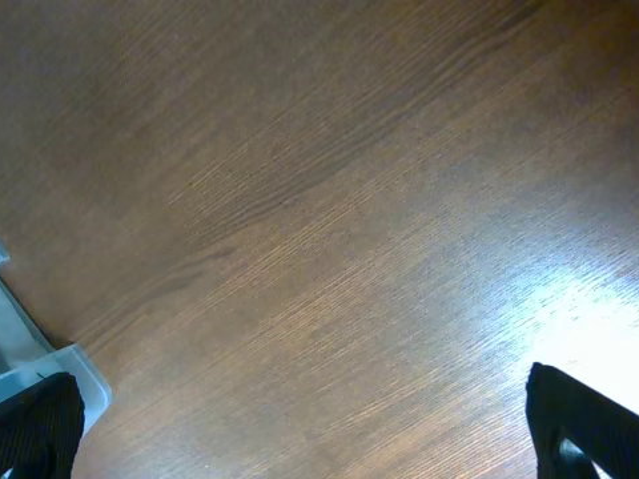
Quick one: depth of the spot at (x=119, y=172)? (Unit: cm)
I'd say 37.1 cm.
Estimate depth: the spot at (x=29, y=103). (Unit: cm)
I'd say 36.8 cm.
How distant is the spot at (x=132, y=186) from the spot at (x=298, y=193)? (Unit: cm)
Close to 14.9 cm.
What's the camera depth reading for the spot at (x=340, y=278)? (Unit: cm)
Approximately 37.1 cm.
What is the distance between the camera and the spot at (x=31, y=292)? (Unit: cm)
I'd estimate 39.3 cm.
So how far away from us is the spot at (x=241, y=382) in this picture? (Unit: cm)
I'd estimate 39.0 cm.
